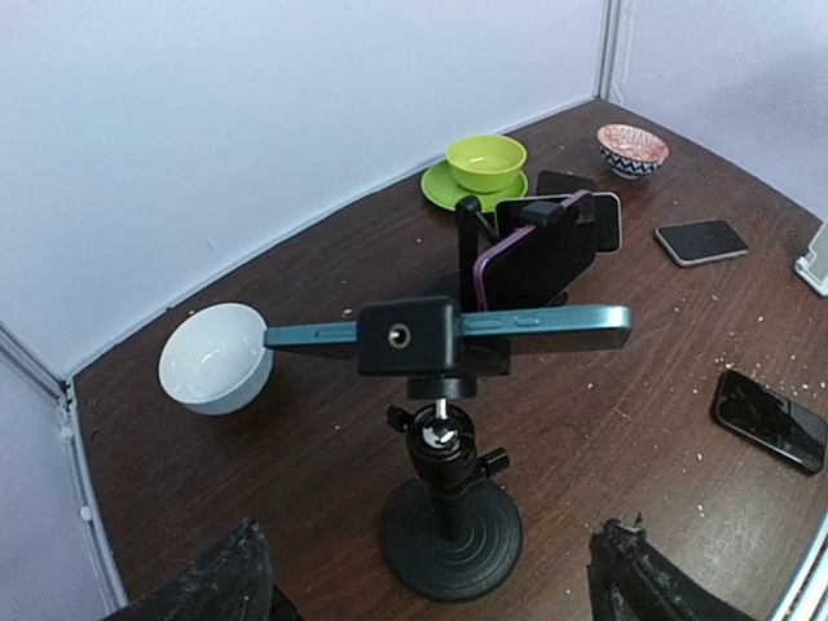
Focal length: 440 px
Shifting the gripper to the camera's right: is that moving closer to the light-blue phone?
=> yes
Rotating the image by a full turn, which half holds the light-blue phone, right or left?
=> right
